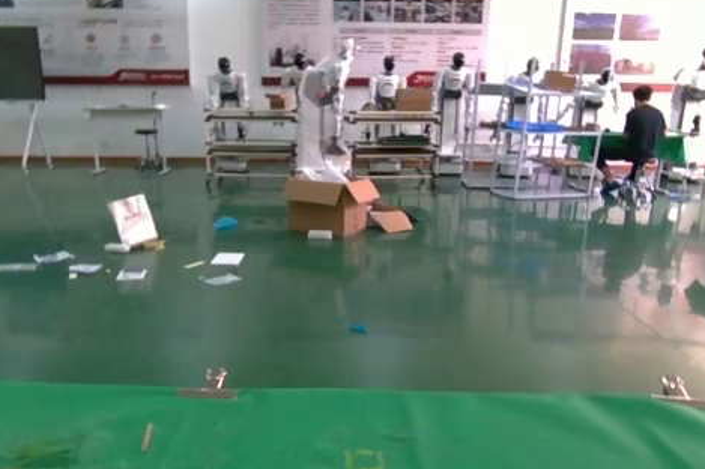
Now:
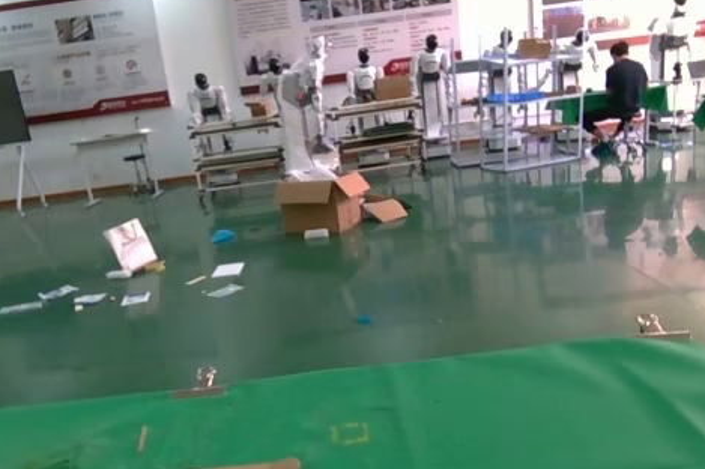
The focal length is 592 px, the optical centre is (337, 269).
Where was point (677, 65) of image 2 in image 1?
[696, 118]
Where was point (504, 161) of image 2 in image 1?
[514, 188]
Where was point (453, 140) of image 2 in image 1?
[466, 160]
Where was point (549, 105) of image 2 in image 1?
[566, 140]
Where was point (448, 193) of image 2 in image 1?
[453, 211]
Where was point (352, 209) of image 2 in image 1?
[358, 215]
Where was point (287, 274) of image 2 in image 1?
[286, 271]
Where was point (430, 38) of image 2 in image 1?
[458, 56]
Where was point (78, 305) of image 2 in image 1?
[73, 273]
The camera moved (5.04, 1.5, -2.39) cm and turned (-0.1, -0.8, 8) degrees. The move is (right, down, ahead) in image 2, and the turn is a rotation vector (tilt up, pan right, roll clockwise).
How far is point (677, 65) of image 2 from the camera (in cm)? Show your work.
In image 1: (696, 118)
Lens distortion: small
With the camera's turn undone = (696, 118) rotated by (0.1, 0.8, -8) degrees = (683, 66)
Parallax in x = 683 - 677 = 6 px, too small to triangulate
Estimated depth ≈ 608.8 cm
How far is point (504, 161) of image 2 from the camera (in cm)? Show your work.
In image 1: (514, 188)
Lens distortion: small
With the camera's turn undone = (514, 188) rotated by (0.1, 0.8, -8) degrees = (510, 162)
Parallax in x = 510 - 504 = 6 px, too small to triangulate
Estimated depth ≈ 609.9 cm
